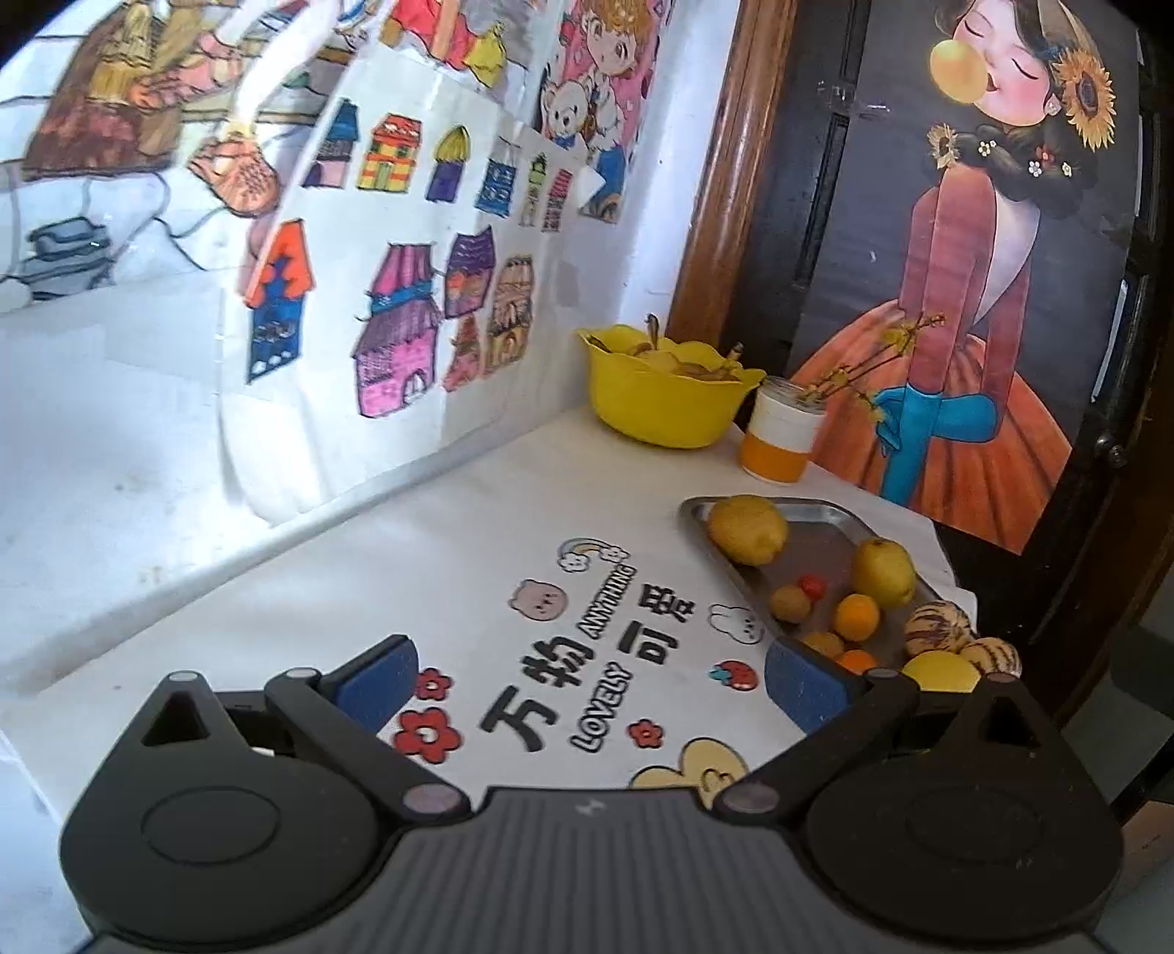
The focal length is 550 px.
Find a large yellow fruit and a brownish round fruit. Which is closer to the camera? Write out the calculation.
Large yellow fruit: pixel (748, 528), depth ≈ 39.5 cm
Brownish round fruit: pixel (789, 601), depth ≈ 35.3 cm
Compare the depths: 35.3 < 39.5
Closer: brownish round fruit
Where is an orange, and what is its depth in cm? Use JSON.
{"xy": [858, 614], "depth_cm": 34.3}
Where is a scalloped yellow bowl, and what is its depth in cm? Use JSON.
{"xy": [650, 405], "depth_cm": 55.3}
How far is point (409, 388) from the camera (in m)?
0.347
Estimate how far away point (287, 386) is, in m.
0.251
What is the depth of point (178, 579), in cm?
21.8
